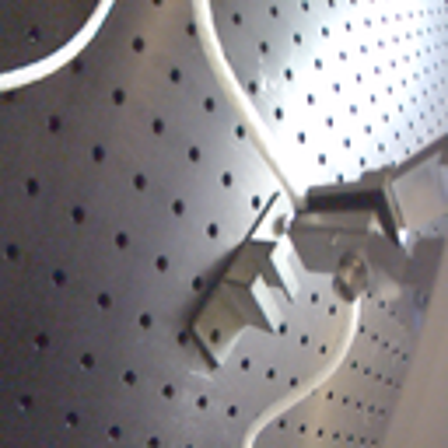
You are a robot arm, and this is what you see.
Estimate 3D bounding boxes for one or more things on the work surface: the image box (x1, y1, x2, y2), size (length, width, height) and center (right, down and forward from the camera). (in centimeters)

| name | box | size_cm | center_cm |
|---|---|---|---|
| metal bracket | [192, 196, 301, 364] | [8.6, 4.3, 2.9] | [2.4, 3.0, 21.9] |

